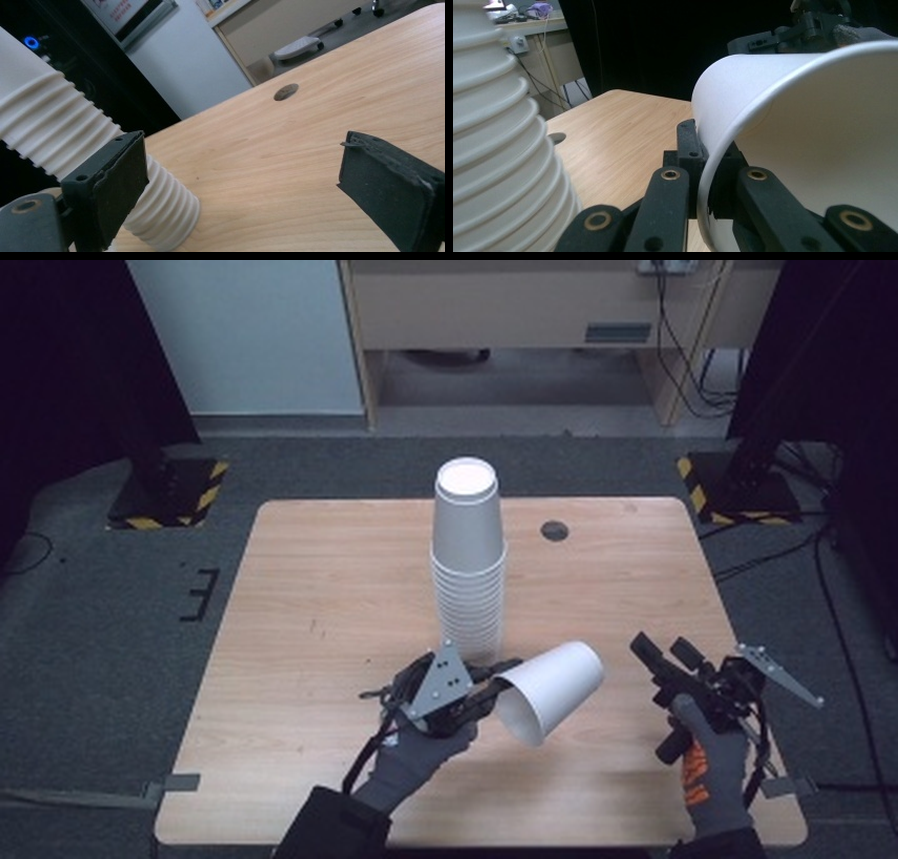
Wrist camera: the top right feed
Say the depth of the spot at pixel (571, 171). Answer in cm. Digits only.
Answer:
34.3
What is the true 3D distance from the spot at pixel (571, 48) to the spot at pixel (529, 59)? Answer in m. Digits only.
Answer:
0.285
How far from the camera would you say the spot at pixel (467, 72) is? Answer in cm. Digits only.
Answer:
9.1
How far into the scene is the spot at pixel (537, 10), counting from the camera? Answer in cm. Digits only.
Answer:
149.4
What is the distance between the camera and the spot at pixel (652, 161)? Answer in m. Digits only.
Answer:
0.349
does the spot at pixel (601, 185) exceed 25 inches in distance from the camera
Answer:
No.
